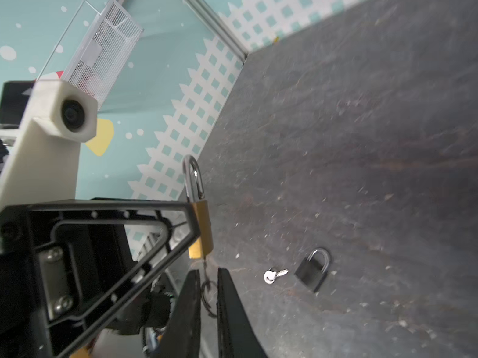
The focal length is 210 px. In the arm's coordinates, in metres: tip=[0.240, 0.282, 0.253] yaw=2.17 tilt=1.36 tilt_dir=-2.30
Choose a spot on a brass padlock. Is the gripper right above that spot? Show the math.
Brass padlock: at (203, 246)
Spot straight below the gripper: (385, 338)
Gap right in the picture ≈ 0.005 m, after correcting for the viewing angle (in raw pixels, the point is left of the landing spot)
Gap up in the picture ≈ 0.013 m
Picture right, in the arm's axes = (cos(yaw), sin(yaw)) = (cos(2.17), sin(2.17)) = (-0.564, 0.826)
Picture up, in the arm's axes = (-sin(yaw), cos(yaw)) = (-0.826, -0.564)
Move = gap right × picture right + gap up × picture up = 0.005 × (-0.564, 0.826) + 0.013 × (-0.826, -0.564) = (-0.014, -0.003) m
Goal = tip + move = (0.240, 0.282) + (-0.014, -0.003) = (0.226, 0.279) m
Distance to move = √((-0.014)² + (-0.003)²) = 0.014 m
Lined up (within 0.02 m)? 0.014 < 0.02, so yes
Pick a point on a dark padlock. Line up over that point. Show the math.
Dark padlock: at (310, 273)
Spot straight below the gripper: (385, 338)
Gap right in the picture ≈ -0.047 m
Gap up in the picture ≈ 0.069 m
Picture right, in the arm's axes = (cos(yaw), sin(yaw)) = (cos(2.17), sin(2.17)) = (-0.564, 0.826)
Picture up, in the arm's axes = (-sin(yaw), cos(yaw)) = (-0.826, -0.564)
Move = gap right × picture right + gap up × picture up = -0.047 × (-0.564, 0.826) + 0.069 × (-0.826, -0.564) = (-0.030, -0.078) m
Goal = tip + move = (0.240, 0.282) + (-0.030, -0.078) = (0.210, 0.204) m
Distance to move = √((-0.030)² + (-0.078)²) = 0.084 m
Lined up before the move (within 0.02 m)? 0.084 ≥ 0.02, so no
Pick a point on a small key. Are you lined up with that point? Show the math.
Small key: at (272, 273)
Spot straight below the gripper: (385, 338)
Gap right in the picture ≈ -0.111 m
Gap up in the picture ≈ 0.088 m
Picture right, in the arm's axes = (cos(yaw), sin(yaw)) = (cos(2.17), sin(2.17)) = (-0.564, 0.826)
Picture up, in the arm's axes = (-sin(yaw), cos(yaw)) = (-0.826, -0.564)
Move = gap right × picture right + gap up × picture up = -0.111 × (-0.564, 0.826) + 0.088 × (-0.826, -0.564) = (-0.010, -0.141) m
Goal = tip + move = (0.240, 0.282) + (-0.010, -0.141) = (0.230, 0.141) m
Distance to move = √((-0.010)² + (-0.141)²) = 0.141 m
Lined up (within 0.02 m)? 0.141 ≥ 0.02, so no
